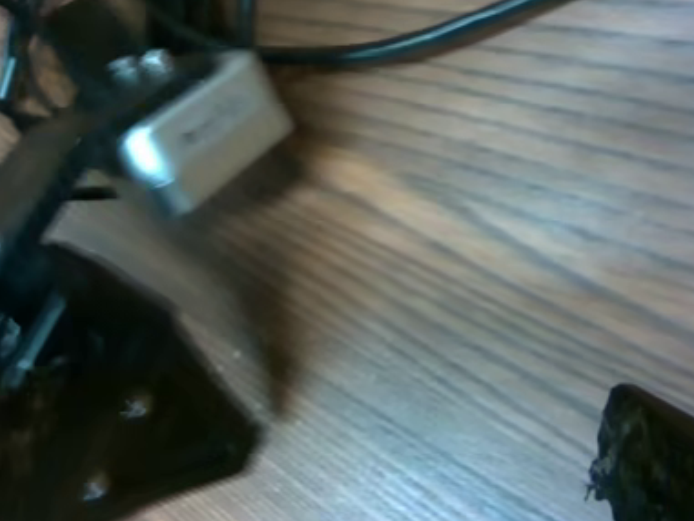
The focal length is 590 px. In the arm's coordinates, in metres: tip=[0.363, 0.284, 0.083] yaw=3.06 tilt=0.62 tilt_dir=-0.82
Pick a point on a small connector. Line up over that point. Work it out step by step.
Small connector: pixel (208, 133)
Going straight down, the gripper lands at: (460, 307)
Gap right in the picture ≈ -0.050 m
Gap up in the picture ≈ 0.048 m
Picture right, in the arm's axes = (cos(yaw), sin(yaw)) = (cos(3.06), sin(3.06)) = (-0.997, 0.082)
Picture up, in the arm's axes = (-sin(yaw), cos(yaw)) = (-0.082, -0.997)
Move = gap right × picture right + gap up × picture up = -0.050 × (-0.997, 0.082) + 0.048 × (-0.082, -0.997) = (0.046, -0.052) m
Goal = tip + move = (0.363, 0.284) + (0.046, -0.052) = (0.409, 0.232) m
Distance to move = √(0.046² + (-0.052)²) = 0.069 m
Lined up before the move (within 0.02 m)? 0.069 ≥ 0.02, so no
